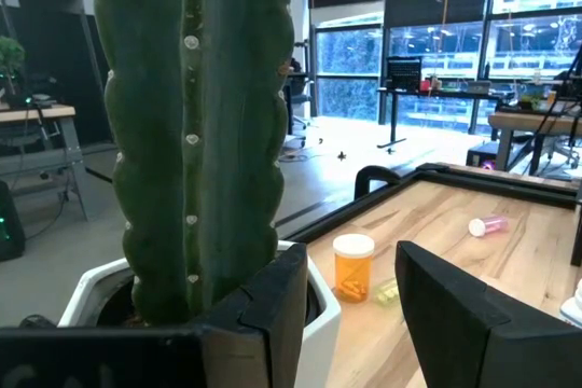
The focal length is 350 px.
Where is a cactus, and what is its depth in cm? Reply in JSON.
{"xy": [196, 107], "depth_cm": 11.7}
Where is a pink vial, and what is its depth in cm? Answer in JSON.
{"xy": [485, 225], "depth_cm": 55.8}
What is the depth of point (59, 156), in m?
2.476
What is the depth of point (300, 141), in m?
4.797
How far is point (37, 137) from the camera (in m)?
2.342
